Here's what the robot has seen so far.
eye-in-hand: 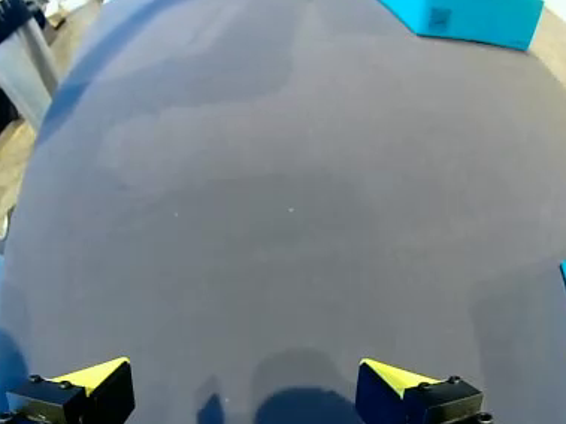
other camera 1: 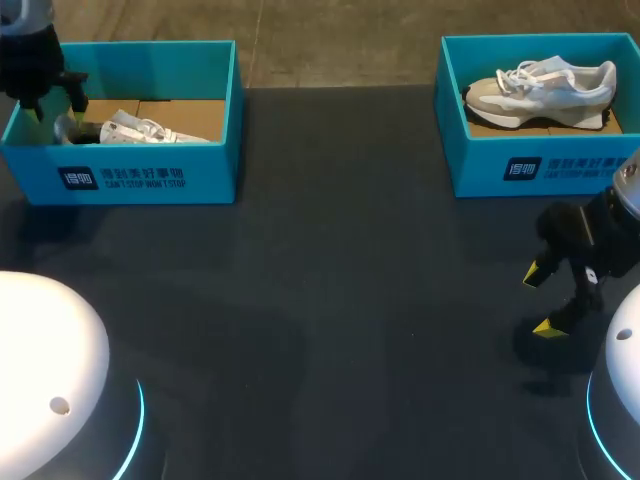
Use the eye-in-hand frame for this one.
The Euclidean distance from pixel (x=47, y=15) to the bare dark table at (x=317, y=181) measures 176 inches.
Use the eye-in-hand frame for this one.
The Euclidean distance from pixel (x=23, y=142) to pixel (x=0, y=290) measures 80 inches.
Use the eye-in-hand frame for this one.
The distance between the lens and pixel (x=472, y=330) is 9 inches.
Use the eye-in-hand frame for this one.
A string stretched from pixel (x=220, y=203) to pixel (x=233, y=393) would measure 7 inches.
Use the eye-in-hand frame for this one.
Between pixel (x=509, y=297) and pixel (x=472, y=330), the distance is 2 inches.
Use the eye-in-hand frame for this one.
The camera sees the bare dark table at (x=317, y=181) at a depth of 12 inches.
